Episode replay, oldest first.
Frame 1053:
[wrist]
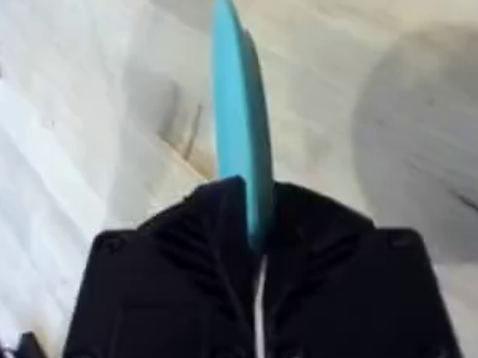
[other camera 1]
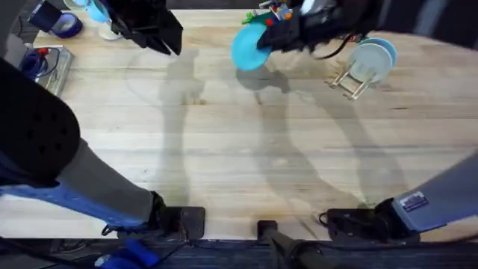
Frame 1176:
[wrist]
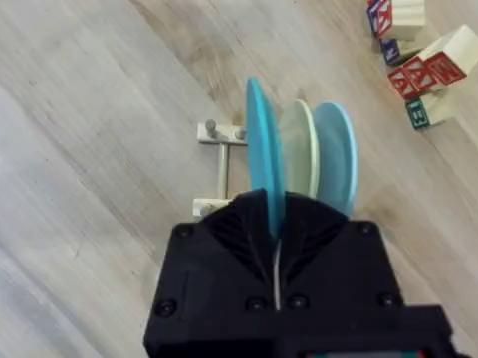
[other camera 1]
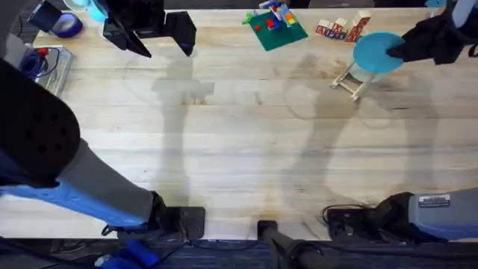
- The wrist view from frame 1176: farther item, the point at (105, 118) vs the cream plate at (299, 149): The point at (105, 118)
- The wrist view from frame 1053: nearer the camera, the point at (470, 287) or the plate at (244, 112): The plate at (244, 112)
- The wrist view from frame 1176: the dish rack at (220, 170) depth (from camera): 33.8 cm
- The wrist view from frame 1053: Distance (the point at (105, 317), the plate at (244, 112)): 7.5 cm
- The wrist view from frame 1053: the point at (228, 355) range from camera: 11.9 cm
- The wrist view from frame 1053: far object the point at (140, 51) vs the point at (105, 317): The point at (140, 51)
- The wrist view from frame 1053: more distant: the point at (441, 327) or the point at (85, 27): The point at (85, 27)
